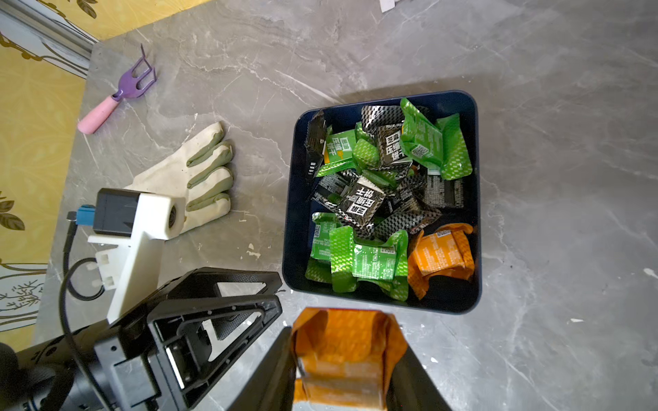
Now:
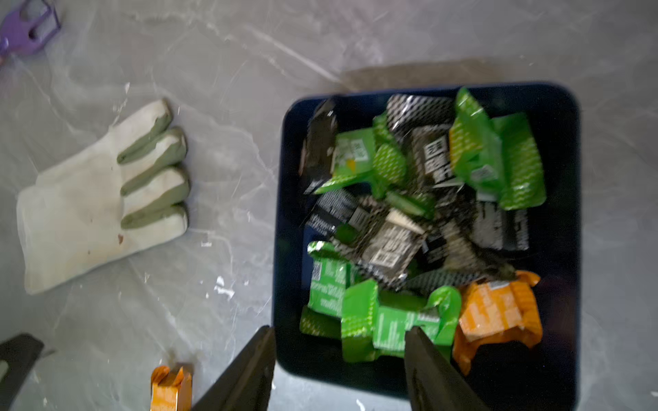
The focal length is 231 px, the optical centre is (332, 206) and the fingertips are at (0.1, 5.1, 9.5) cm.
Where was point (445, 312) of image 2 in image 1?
[399, 248]
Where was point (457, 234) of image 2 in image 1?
[410, 196]
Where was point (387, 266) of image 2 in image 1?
[358, 214]
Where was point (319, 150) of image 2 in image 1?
[314, 141]
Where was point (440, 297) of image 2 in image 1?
[396, 237]
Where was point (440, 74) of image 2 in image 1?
[406, 92]
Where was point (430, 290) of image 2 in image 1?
[391, 234]
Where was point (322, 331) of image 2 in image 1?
[322, 278]
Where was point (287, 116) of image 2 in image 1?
[297, 123]
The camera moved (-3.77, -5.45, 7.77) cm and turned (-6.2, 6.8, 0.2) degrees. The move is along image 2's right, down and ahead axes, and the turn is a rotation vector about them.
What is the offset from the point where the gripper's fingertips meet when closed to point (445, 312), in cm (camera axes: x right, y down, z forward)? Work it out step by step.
Same point in image 1: (399, 248)
Lens distortion: small
With the camera's turn undone = (399, 248) rotated by (6.2, -6.8, -0.2) degrees = (370, 222)
Disparity in y = 222 - 312 = -90 px
Pixels from centre = 222 - 206 = 16 px
Depth = (focal length * move down - pixels from centre * move ahead) / disparity = (231 * (-5.45) - 16 * 7.77) / (-90) = (-1258.95 - 124.32) / (-90) = -1383.27 / (-90) = 15.4 cm
Right of the camera ≈ 7.5 cm
Down from the camera ≈ 6.6 cm
From the fingertips = (right, down, depth) - fingertips = (7.5, 6.6, 15.4) - (0.1, 5.1, 9.5) = (7.4, 1.5, 5.9) cm
Between the fingers? no
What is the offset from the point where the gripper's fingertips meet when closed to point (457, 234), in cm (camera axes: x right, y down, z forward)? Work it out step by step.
Same point in image 1: (410, 196)
Lens distortion: small
With the camera's turn undone = (410, 196) rotated by (6.2, -6.8, -0.2) degrees = (381, 171)
Disparity in x = 381 - 457 = -76 px
Pixels from centre = 381 - 332 = 49 px
Depth = (focal length * move right - pixels from centre * move ahead) / disparity = (231 * (-3.77) - 49 * 7.77) / (-76) = (-870.87 - 380.73) / (-76) = -1251.6 / (-76) = 16.5 cm
Right of the camera = (x - centre x) * depth / focal length = (457 - 332) * 16.5 / 231 = 8.9 cm
Down from the camera = (y - centre y) * depth / focal length = (234 - 206) * 16.5 / 231 = 2.0 cm
From the fingertips = (right, down, depth) - fingertips = (8.9, 2.0, 16.5) - (0.1, 5.1, 9.5) = (8.8, -3.1, 7.0) cm
Between the fingers? no
